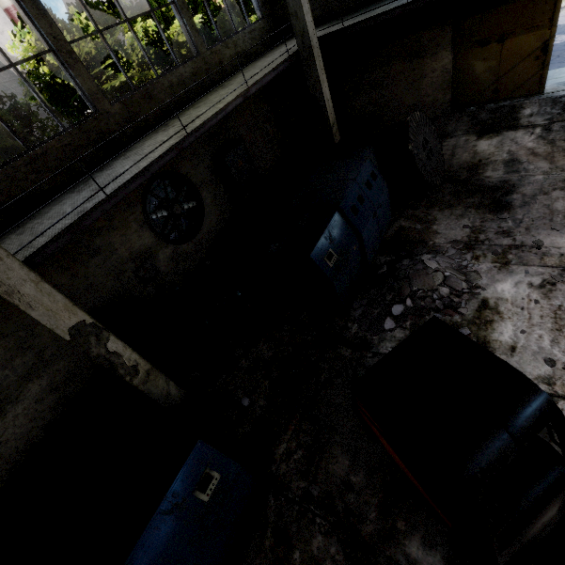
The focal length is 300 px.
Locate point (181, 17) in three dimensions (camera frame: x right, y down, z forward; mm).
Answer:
(-2937, -7753, 8839)

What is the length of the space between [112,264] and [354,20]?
33.4ft

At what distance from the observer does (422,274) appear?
20.4ft

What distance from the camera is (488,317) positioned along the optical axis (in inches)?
219

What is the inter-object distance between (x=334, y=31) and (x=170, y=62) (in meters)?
7.58

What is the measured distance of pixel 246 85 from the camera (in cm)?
783

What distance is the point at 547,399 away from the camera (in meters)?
2.60

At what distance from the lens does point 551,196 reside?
277 inches

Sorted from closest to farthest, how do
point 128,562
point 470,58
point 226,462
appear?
point 128,562, point 226,462, point 470,58

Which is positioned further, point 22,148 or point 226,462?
point 22,148

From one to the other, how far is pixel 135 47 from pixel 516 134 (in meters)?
14.3

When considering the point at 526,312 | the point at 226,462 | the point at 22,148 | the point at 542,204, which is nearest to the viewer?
the point at 226,462

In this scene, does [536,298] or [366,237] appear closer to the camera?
[536,298]

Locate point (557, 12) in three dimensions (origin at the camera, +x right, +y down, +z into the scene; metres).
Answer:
(8.07, -7.90, 8.82)

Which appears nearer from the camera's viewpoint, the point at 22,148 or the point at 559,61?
the point at 559,61

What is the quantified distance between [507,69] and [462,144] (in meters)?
3.20

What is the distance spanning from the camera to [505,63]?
10.1 m

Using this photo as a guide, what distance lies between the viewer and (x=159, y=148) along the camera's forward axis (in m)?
6.52

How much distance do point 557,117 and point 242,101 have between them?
9363 millimetres

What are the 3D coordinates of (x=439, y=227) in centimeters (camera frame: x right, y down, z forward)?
(399, -141, 764)

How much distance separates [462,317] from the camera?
226 inches

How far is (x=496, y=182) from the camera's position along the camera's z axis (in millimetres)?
8009

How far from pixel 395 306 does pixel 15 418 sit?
865 centimetres
